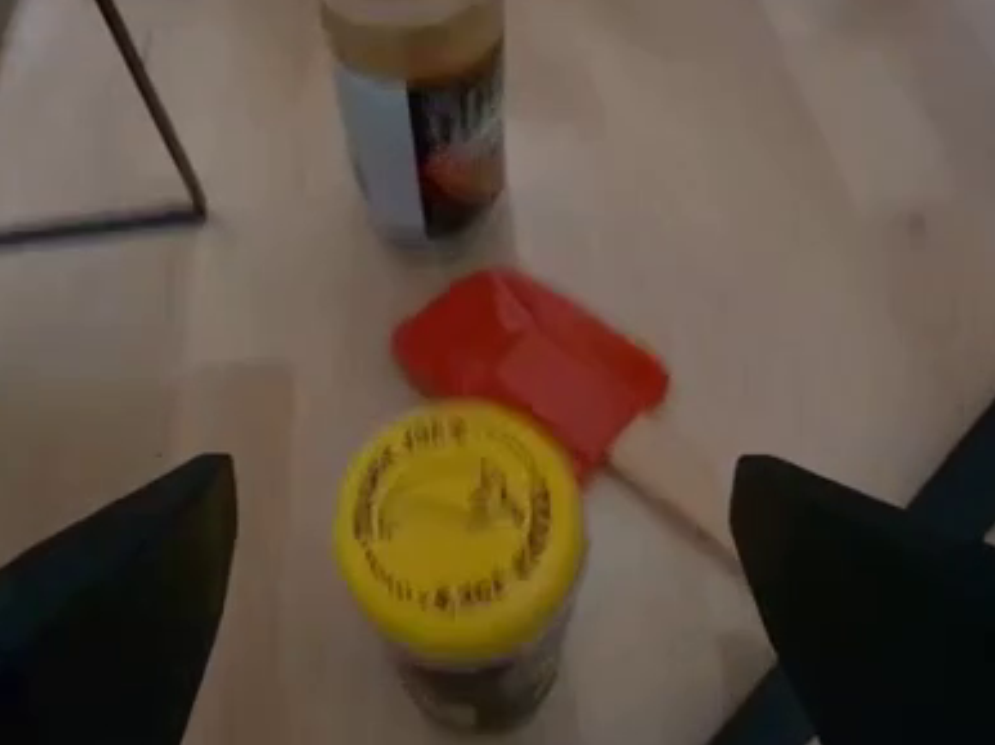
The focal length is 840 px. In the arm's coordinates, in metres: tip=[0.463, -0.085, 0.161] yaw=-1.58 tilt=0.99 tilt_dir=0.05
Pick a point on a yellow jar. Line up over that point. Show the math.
Yellow jar: pixel (458, 535)
Where the gripper would land: (495, 612)
Error right in the picture ≈ -0.006 m
Error up in the picture ≈ 0.013 m
Picture right, in the arm's axes = (cos(yaw), sin(yaw)) = (cos(-1.58), sin(-1.58)) = (-0.009, -1.000)
Picture up, in the arm's axes = (-sin(yaw), cos(yaw)) = (1.000, -0.009)
Move = error right · picture right + error up · picture up = -0.006 · (-0.009, -1.000) + 0.013 · (1.000, -0.009) = (0.013, 0.006) m
New position = tip + move = (0.463, -0.085) + (0.013, 0.006) = (0.476, -0.079) m
Distance to move = √(0.013² + 0.006²) = 0.014 m
Lined up before moving (within 0.02 m)? 0.014 < 0.02, so yes
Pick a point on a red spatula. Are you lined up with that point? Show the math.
Red spatula: pixel (533, 358)
Where the gripper would land: (495, 612)
Error right in the picture ≈ 0.018 m
Error up in the picture ≈ 0.121 m
Picture right, in the arm's axes = (cos(yaw), sin(yaw)) = (cos(-1.58), sin(-1.58)) = (-0.009, -1.000)
Picture up, in the arm's axes = (-sin(yaw), cos(yaw)) = (1.000, -0.009)
Move = error right · picture right + error up · picture up = 0.018 · (-0.009, -1.000) + 0.121 · (1.000, -0.009) = (0.121, -0.019) m
New position = tip + move = (0.463, -0.085) + (0.121, -0.019) = (0.584, -0.104) m
Distance to move = √(0.121² + (-0.019)²) = 0.122 m
Lined up (within 0.02 m)? 0.122 ≥ 0.02, so no
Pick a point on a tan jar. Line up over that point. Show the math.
Tan jar: pixel (415, 70)
Where the gripper would land: (495, 612)
Error right in the picture ≈ -0.016 m
Error up in the picture ≈ 0.168 m
Picture right, in the arm's axes = (cos(yaw), sin(yaw)) = (cos(-1.58), sin(-1.58)) = (-0.009, -1.000)
Picture up, in the arm's axes = (-sin(yaw), cos(yaw)) = (1.000, -0.009)
Move = error right · picture right + error up · picture up = -0.016 · (-0.009, -1.000) + 0.168 · (1.000, -0.009) = (0.168, 0.014) m
New position = tip + move = (0.463, -0.085) + (0.168, 0.014) = (0.631, -0.071) m
Distance to move = √(0.168² + 0.014²) = 0.169 m
Lined up before moving (within 0.02 m)? 0.169 ≥ 0.02, so no
